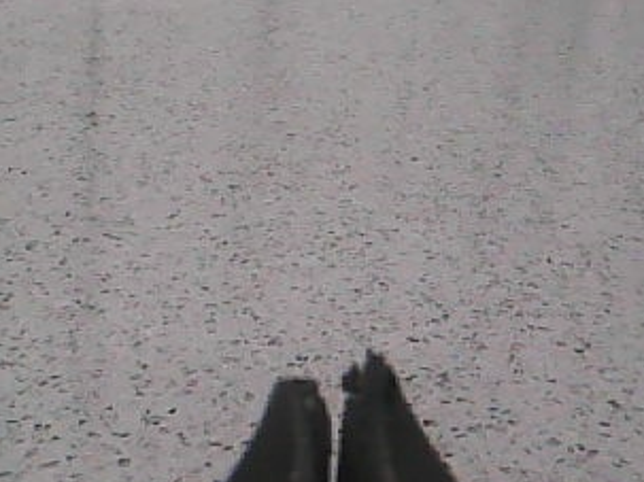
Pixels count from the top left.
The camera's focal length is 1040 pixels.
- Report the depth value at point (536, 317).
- It's about 302mm away.
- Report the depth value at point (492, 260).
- It's about 330mm away.
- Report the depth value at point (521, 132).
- It's about 422mm away.
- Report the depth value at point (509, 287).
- It's about 315mm away.
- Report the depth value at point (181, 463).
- It's about 239mm away.
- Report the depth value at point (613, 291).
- It's about 318mm away.
